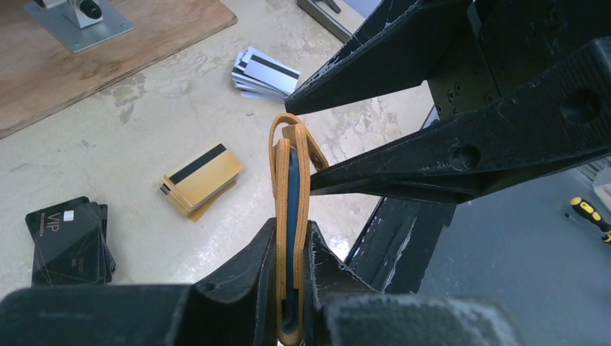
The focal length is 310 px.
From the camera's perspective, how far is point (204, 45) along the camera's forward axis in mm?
534

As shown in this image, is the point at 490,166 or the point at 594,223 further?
the point at 594,223

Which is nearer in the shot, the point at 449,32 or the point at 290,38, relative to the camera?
the point at 449,32

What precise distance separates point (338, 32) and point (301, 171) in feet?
2.09

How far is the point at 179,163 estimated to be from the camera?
1.400 feet

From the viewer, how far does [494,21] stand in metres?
0.11

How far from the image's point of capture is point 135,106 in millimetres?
441

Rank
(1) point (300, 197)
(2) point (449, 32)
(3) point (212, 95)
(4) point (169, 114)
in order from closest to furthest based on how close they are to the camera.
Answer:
1. (1) point (300, 197)
2. (2) point (449, 32)
3. (4) point (169, 114)
4. (3) point (212, 95)

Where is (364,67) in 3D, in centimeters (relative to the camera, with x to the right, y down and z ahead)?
(2.4, -4.7, 13.5)

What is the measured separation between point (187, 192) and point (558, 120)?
37.7 centimetres

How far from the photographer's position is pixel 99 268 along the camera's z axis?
31.6cm

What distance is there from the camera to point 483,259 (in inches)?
20.95

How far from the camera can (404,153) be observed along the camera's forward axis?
4.39 inches

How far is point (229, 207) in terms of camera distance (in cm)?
42.5

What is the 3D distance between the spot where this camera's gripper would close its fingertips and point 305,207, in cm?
4.7

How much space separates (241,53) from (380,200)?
33.8 cm

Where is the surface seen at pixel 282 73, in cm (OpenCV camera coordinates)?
(-4.6, -17.0, 51.9)

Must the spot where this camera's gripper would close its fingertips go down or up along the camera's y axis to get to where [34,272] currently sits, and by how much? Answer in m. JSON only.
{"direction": "down", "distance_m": 0.069}

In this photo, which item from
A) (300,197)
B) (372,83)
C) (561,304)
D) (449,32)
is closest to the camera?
(300,197)

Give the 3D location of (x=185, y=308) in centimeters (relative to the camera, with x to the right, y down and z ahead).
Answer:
(-1.3, 1.4, 3.2)

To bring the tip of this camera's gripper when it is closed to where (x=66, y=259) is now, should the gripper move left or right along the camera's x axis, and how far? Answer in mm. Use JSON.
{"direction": "left", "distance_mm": 237}

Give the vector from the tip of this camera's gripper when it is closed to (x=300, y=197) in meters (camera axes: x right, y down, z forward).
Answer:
(0.005, -0.017, -0.045)

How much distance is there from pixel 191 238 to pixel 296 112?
0.967ft

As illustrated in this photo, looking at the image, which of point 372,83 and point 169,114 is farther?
point 169,114

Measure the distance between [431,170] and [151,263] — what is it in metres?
0.36

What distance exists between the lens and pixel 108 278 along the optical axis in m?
0.32

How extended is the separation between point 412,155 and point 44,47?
0.53m
